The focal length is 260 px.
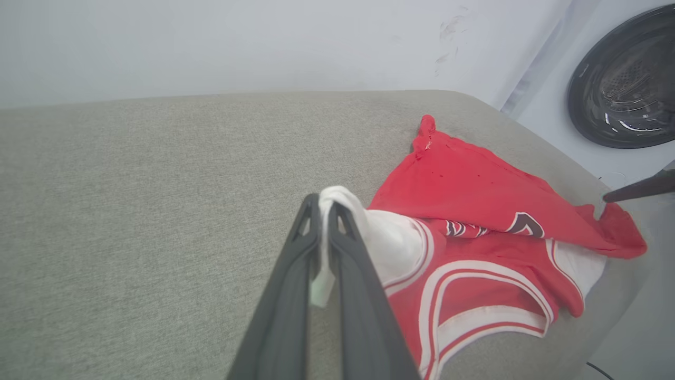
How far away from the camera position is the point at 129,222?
0.21 m

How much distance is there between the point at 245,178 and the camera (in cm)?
27.6

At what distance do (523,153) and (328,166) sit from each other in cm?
37.2

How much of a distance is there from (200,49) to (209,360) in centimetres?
57.6

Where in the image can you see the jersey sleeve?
[390,237]

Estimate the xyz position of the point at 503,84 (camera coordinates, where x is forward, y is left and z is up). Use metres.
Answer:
(1.065, -0.691, 0.401)

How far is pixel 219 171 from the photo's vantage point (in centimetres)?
27.7

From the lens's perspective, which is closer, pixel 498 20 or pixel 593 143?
pixel 498 20

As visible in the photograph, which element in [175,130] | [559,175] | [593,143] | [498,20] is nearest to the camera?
[175,130]

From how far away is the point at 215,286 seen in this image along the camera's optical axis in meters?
0.19

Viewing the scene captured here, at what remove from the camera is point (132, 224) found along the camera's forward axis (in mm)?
214

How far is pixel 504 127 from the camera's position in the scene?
526mm

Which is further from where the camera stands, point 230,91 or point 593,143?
point 593,143

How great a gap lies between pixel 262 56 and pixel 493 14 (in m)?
0.74

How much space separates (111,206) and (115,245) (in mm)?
45

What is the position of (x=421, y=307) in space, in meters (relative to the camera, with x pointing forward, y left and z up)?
(0.212, -0.069, -0.106)

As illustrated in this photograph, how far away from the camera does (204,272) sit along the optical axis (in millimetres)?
199

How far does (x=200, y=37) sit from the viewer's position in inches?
20.36
